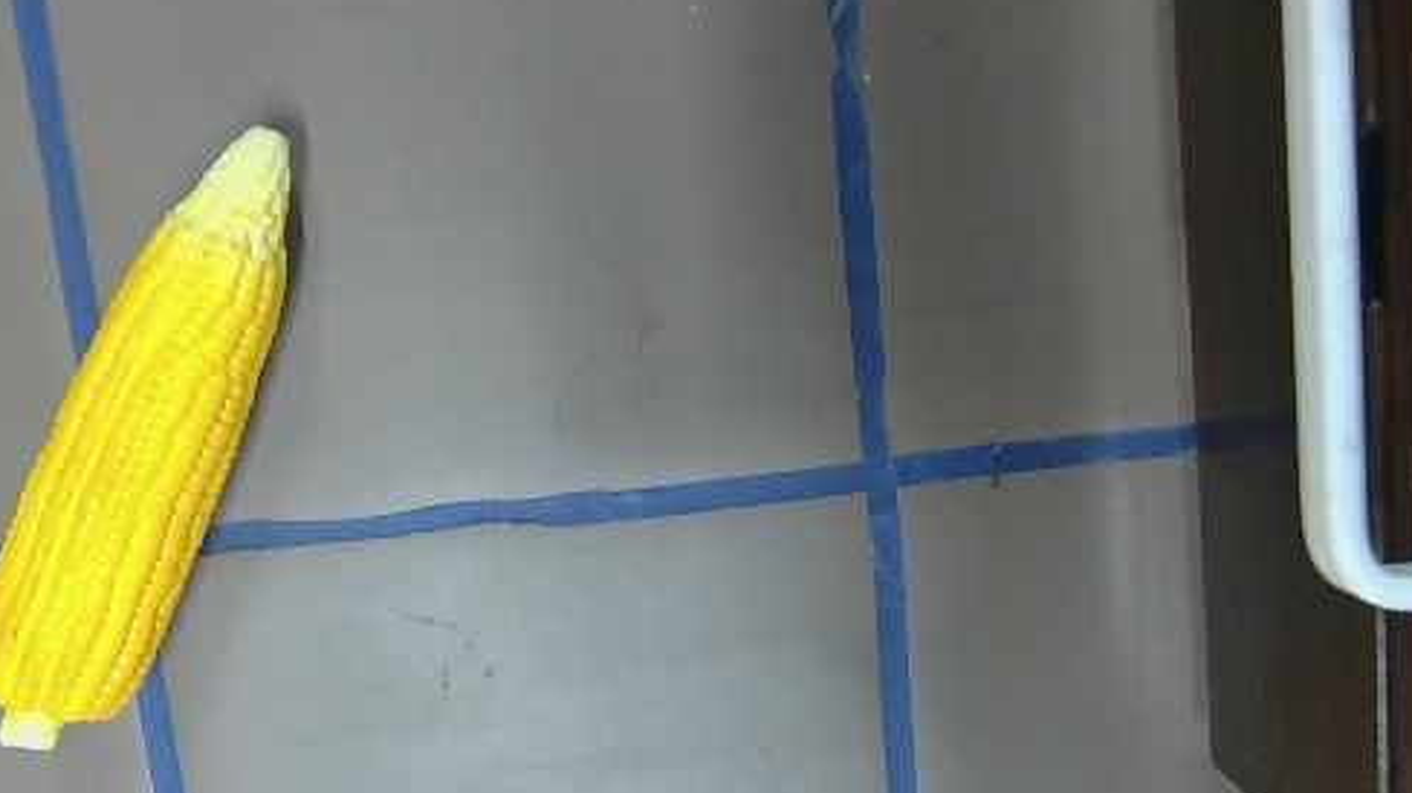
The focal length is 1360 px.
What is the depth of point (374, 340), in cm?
44.5
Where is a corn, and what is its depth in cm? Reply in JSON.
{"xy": [128, 476], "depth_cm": 40.8}
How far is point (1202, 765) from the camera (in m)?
0.481
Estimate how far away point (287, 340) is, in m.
0.443
